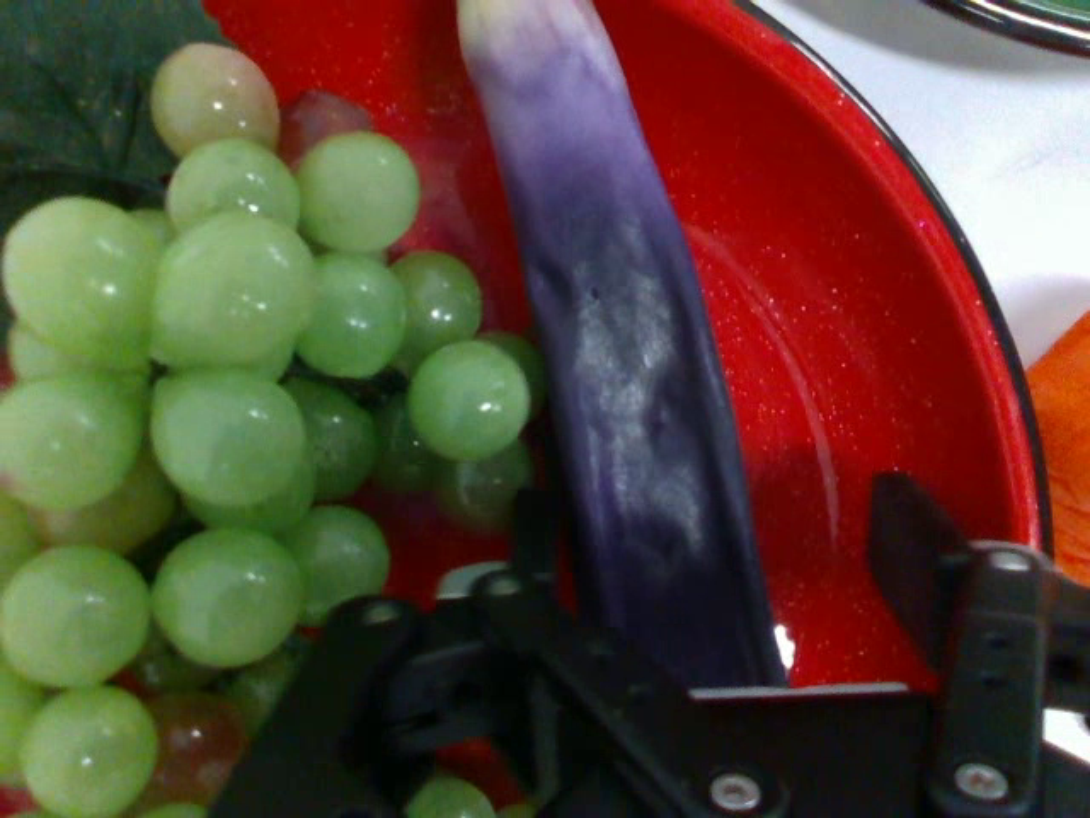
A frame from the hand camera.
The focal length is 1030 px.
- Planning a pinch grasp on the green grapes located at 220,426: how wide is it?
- ~21 mm.
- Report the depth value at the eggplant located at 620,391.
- ~177 mm.
